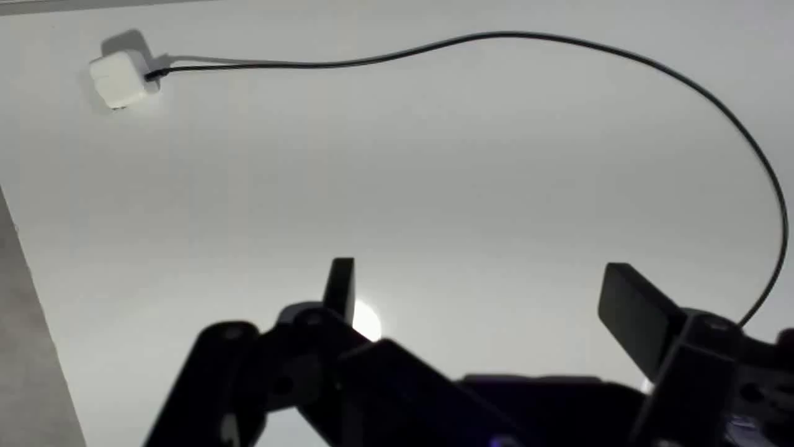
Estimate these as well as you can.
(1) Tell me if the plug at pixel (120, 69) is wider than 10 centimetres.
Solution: nope
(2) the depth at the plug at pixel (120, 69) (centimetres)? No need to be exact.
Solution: 42 centimetres
